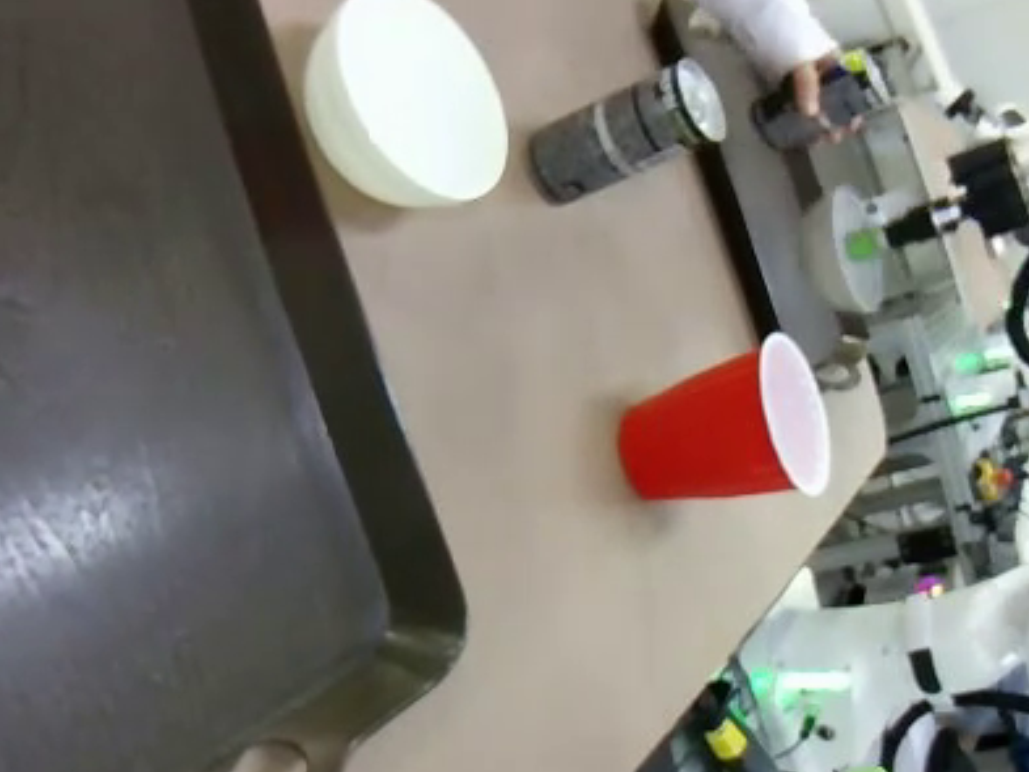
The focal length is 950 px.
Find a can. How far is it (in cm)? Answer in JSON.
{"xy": [616, 129], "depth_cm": 52.7}
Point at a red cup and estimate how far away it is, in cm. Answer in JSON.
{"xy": [726, 425], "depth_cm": 52.6}
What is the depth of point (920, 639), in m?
0.935
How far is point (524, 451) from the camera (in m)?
0.501
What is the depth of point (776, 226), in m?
0.910
